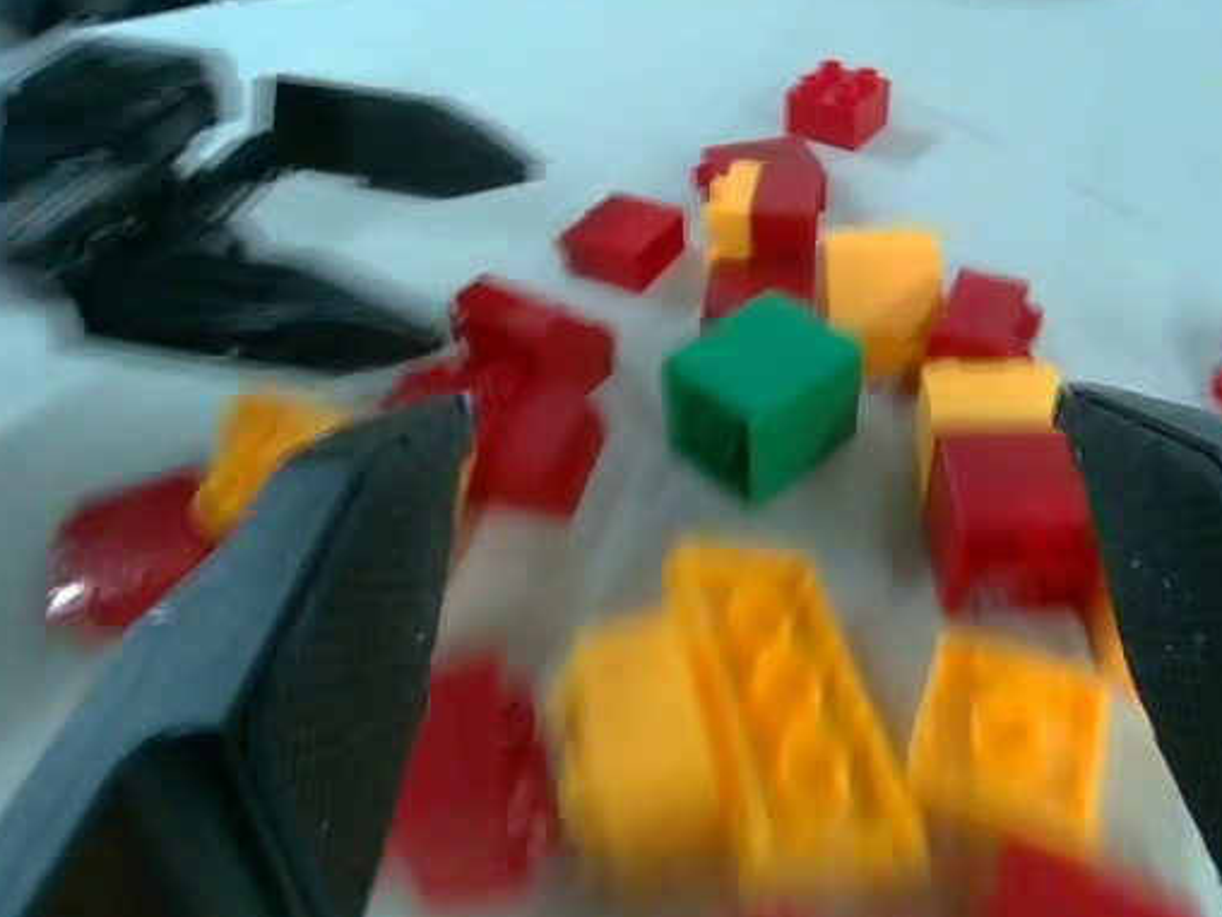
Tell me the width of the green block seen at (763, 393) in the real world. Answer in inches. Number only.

2

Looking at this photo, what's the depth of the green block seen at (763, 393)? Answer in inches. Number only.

9

